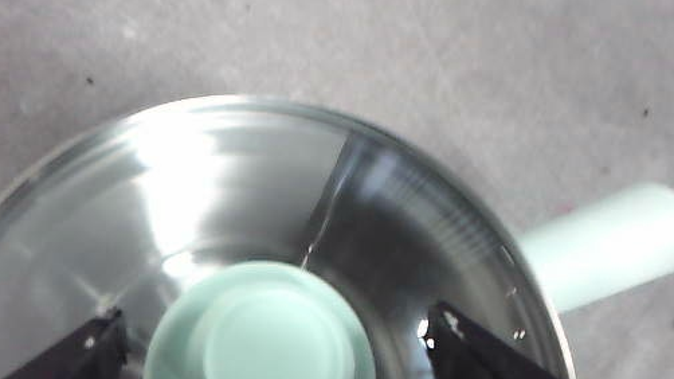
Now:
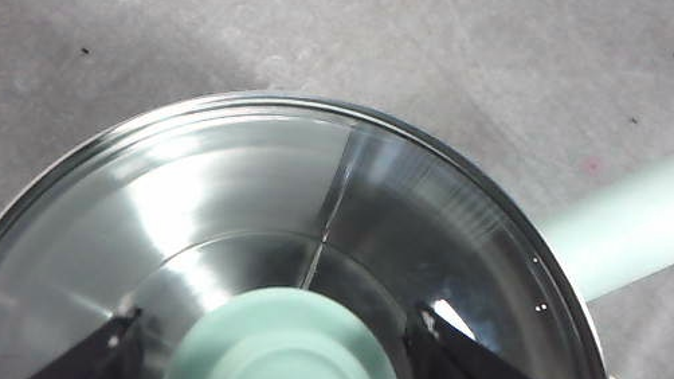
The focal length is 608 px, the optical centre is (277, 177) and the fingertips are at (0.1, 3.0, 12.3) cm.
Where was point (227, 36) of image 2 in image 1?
[225, 75]
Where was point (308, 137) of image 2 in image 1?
[304, 144]
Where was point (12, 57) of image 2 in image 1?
[20, 83]
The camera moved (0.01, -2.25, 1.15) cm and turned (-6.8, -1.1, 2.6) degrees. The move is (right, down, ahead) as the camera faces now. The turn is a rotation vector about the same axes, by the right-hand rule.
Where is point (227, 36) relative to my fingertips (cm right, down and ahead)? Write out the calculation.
In image 1: (225, 75)
Lens distortion: small
Corrected for the turn = (225, 75) rotated by (6.8, 1.1, -2.6) degrees = (229, 1)
Parallax in y = 1 - 36 = -35 px
Pixels from centre = 1 - 177 = -176 px
Depth = (focal length * move down - pixels from centre * move ahead) / parallax = (608 * (-2.25) - (-176) * 1.15) / (-35) = (-1368 - (-202.4)) / (-35) = -1165.6 / (-35) = 33.3 cm
Right of the camera = (x - centre x) * depth / focal length = (227 - 277) * 33.3 / 608 = -2.7 cm
Down from the camera = (y - centre y) * depth / focal length = (36 - 177) * 33.3 / 608 = -7.7 cm
Offset = (right, down, depth) - fingertips = (-2.7, -7.7, 33.3) - (0.1, 3.0, 12.3) = (-2.8, -10.7, 21.0) cm
If I closed now, would that point be between the fingertips? no
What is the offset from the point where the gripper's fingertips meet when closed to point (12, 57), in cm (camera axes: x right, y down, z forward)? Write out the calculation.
In image 1: (20, 83)
Lens distortion: small
Corrected for the turn = (20, 83) rotated by (6.8, 1.1, -2.6) degrees = (22, 20)
Parallax in y = 20 - 57 = -37 px
Pixels from centre = 20 - 177 = -157 px
Depth = (focal length * move down - pixels from centre * move ahead) / parallax = (608 * (-2.25) - (-157) * 1.15) / (-37) = (-1368 - (-180.55)) / (-37) = -1187.45 / (-37) = 32.1 cm
Right of the camera = (x - centre x) * depth / focal length = (12 - 277) * 32.1 / 608 = -14.0 cm
Down from the camera = (y - centre y) * depth / focal length = (57 - 177) * 32.1 / 608 = -6.3 cm
Offset = (right, down, depth) - fingertips = (-14.0, -6.3, 32.1) - (0.1, 3.0, 12.3) = (-14.1, -9.3, 19.8) cm
If I closed now, would that point be between the fingertips? no
